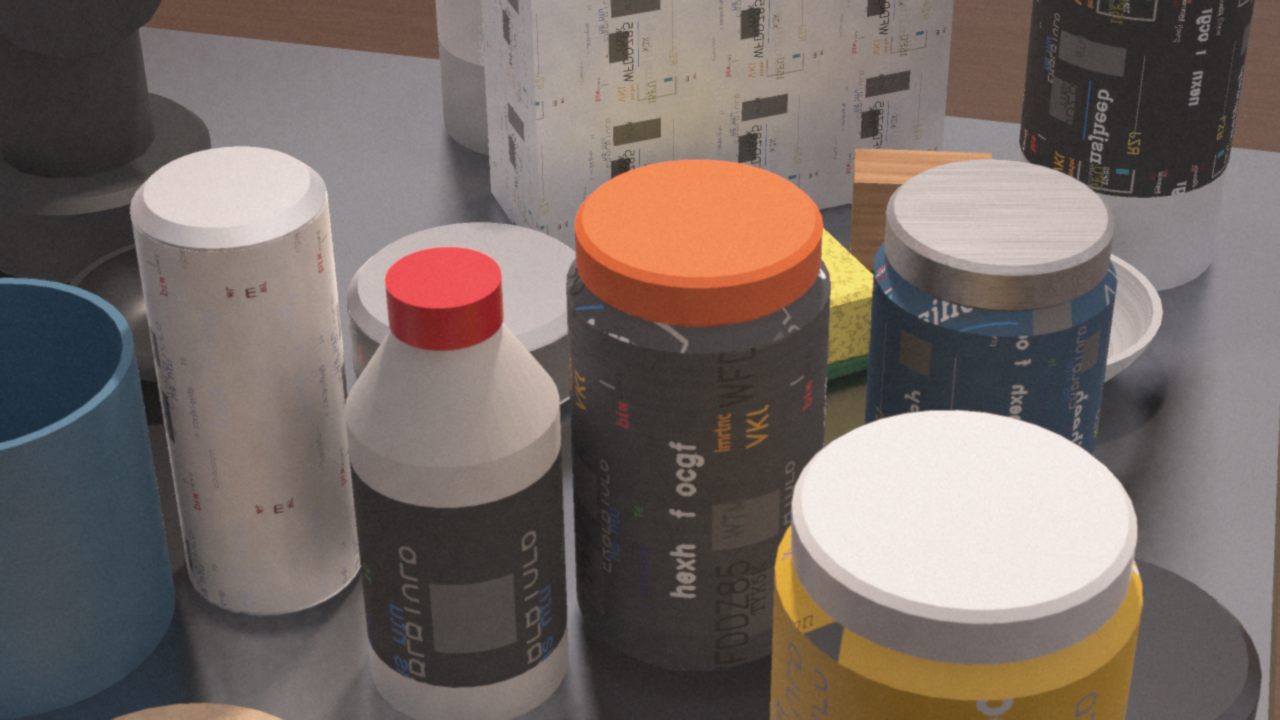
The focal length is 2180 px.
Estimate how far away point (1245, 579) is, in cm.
65.9
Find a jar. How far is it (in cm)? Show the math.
Pixel: (692, 403)
Opposite edges: (698, 160), (698, 670)
Size in pixels = 670 - 160 = 510 px
Actual size ≈ 14.4 cm
Depth = focal length * actual size / size in pixels = 2180 * 14.4 / 510 = 61.6 cm
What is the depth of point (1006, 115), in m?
2.47
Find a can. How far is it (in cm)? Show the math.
Pixel: (250, 375)
Opposite edges: (220, 148), (293, 613)
Size in pixels = sqrt((293 - 220)^2 + (613 - 148)^2) = 471 px
Actual size ≈ 13.9 cm
Depth = focal length * actual size / size in pixels = 2180 * 13.9 / 471 = 64.3 cm
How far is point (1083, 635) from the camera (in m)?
0.45
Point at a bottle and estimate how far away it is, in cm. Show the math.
Pixel: (458, 499)
Opposite edges: (352, 488), (562, 479)
Size in pixels = sqrt((562 - 352)^2 + (488 - 479)^2) = 210 px
Actual size ≈ 5.6 cm
Depth = focal length * actual size / size in pixels = 2180 * 5.6 / 210 = 58.1 cm
